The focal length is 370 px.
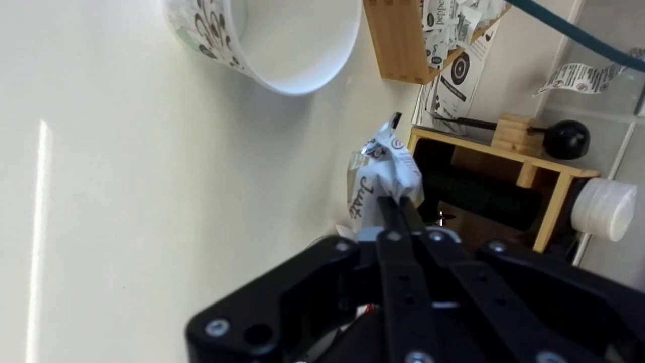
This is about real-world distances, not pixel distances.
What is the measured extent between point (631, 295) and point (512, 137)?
34.1 cm

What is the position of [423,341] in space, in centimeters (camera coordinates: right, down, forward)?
(1.9, 3.1, 7.3)

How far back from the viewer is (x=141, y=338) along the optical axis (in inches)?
12.36

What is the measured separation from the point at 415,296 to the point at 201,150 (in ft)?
0.805

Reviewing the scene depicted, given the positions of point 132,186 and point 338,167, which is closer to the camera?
point 132,186

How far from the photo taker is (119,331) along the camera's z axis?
11.74 inches

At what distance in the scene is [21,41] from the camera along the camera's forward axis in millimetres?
203

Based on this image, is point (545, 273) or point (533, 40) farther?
point (533, 40)

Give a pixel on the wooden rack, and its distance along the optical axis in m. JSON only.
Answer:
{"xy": [554, 201], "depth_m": 0.380}

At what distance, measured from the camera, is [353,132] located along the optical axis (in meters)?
0.415

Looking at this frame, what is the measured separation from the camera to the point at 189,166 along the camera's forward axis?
0.293 m

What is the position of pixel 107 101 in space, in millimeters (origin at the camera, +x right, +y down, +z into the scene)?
(-141, -53, 240)

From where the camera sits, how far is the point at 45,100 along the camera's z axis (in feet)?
0.715

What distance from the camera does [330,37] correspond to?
228mm

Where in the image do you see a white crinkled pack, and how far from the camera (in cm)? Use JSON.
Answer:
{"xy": [370, 188], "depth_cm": 17.3}

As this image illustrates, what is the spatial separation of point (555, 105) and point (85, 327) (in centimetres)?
57.0

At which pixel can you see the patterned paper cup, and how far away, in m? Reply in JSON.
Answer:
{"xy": [298, 40], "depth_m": 0.245}

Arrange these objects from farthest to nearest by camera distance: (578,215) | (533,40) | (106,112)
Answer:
(533,40), (578,215), (106,112)

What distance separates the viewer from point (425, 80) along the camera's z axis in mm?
373

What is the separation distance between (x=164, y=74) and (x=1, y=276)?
0.538 feet
